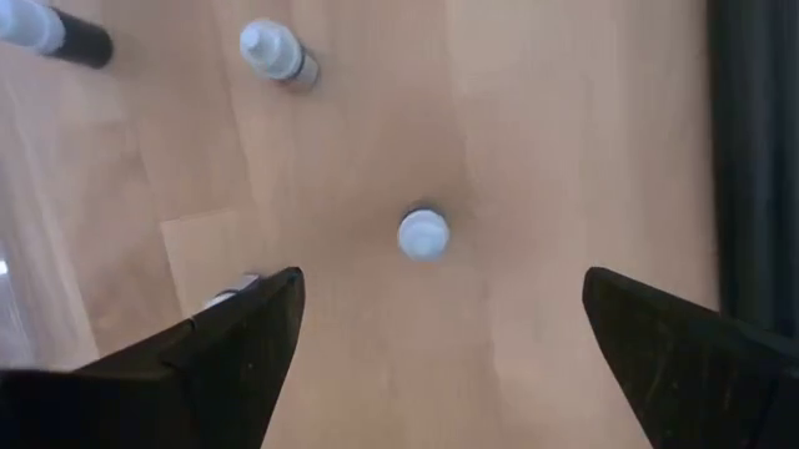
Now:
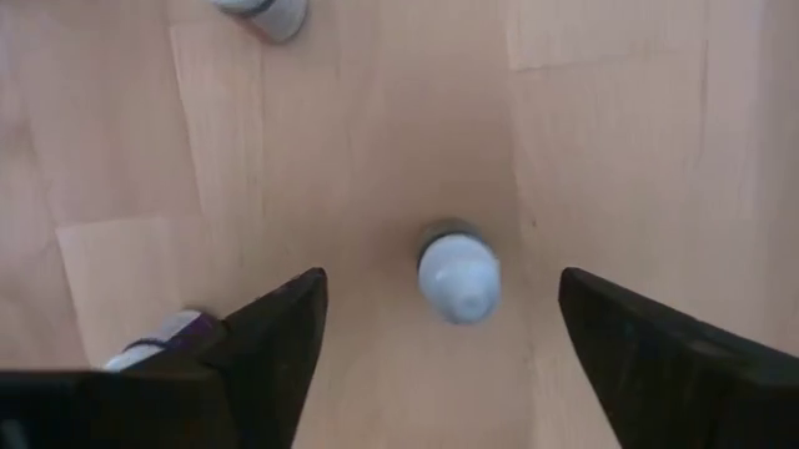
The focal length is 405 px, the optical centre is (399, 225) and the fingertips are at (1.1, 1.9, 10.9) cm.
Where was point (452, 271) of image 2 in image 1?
[415, 230]
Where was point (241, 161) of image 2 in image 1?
[280, 170]
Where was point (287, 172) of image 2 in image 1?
[311, 176]
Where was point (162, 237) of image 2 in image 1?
[232, 224]
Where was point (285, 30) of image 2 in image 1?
[306, 84]
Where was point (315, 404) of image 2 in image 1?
[331, 342]
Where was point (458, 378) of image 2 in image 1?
[433, 309]
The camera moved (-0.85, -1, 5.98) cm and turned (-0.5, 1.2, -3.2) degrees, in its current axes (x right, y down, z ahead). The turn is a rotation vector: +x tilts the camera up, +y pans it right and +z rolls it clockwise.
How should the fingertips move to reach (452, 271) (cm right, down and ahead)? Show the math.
Match in image 1: (415, 230)
Lens distortion: small
Corrected for the turn = (415, 230) rotated by (0.5, -1.2, 3.2) degrees = (406, 227)
Shift in x = 406 - 452 = -46 px
Pixels from centre = 406 - 399 = 7 px
Depth = (focal length * move right - pixels from centre * move ahead) / shift = (405 * (-0.85) - 7 * 5.98) / (-46) = (-344.25 - 41.86) / (-46) = -386.11 / (-46) = 8.4 cm
Right of the camera = (x - centre x) * depth / focal length = (452 - 399) * 8.4 / 405 = 1.1 cm
Down from the camera = (y - centre y) * depth / focal length = (271 - 225) * 8.4 / 405 = 1.0 cm
Offset = (right, down, depth) - fingertips = (1.1, 1.0, 8.4) - (1.1, 1.9, 10.9) = (0.0, -0.9, -2.5) cm
Would closing now pinch that exact spot? maybe
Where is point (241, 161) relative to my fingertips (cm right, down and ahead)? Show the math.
Match in image 1: (280, 170)
Lens distortion: small
Corrected for the turn = (280, 170) rotated by (0.5, -1.2, 3.2) degrees = (274, 159)
Shift in x = 274 - 241 = 33 px
Pixels from centre = 274 - 399 = -125 px
Depth = (focal length * move right - pixels from centre * move ahead) / shift = (405 * (-0.85) - (-125) * 5.98) / 33 = (-344.25 - (-747.5)) / 33 = 403.25 / 33 = 12.2 cm
Right of the camera = (x - centre x) * depth / focal length = (241 - 399) * 12.2 / 405 = -4.8 cm
Down from the camera = (y - centre y) * depth / focal length = (161 - 225) * 12.2 / 405 = -1.9 cm
Offset = (right, down, depth) - fingertips = (-4.8, -1.9, 12.2) - (1.1, 1.9, 10.9) = (-5.9, -3.8, 1.3) cm
Would closing now pinch that exact spot? no
